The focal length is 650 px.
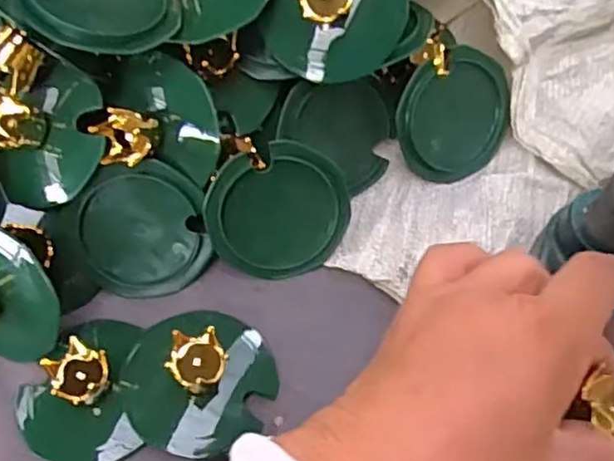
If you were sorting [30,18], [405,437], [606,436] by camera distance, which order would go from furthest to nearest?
1. [30,18]
2. [606,436]
3. [405,437]

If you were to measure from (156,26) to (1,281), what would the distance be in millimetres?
144

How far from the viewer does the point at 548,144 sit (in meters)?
0.384

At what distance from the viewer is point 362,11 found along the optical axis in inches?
15.65

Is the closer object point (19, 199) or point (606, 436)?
point (606, 436)

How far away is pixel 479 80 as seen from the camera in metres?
0.384

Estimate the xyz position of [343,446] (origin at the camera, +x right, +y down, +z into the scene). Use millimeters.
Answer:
(12, 70, 206)

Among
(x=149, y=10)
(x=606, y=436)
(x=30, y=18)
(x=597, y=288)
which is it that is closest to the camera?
(x=597, y=288)

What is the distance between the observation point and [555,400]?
20.6cm

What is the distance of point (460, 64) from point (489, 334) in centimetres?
21.7

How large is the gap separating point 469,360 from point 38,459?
0.220 metres

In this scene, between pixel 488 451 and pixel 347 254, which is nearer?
pixel 488 451

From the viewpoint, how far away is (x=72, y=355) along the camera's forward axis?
30.8cm

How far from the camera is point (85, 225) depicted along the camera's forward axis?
0.339 m

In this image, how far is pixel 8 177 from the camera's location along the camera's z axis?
33.4cm

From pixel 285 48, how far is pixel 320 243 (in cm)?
10.9

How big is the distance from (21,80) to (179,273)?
124mm

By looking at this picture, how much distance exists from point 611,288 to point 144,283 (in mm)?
233

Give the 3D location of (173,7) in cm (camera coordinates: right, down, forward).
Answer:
(-6.4, -10.7, 31.9)

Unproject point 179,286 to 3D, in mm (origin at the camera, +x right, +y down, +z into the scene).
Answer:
(-70, 31, 355)

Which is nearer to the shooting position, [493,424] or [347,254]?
[493,424]

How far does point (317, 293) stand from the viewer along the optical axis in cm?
35.4

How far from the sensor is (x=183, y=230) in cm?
34.6
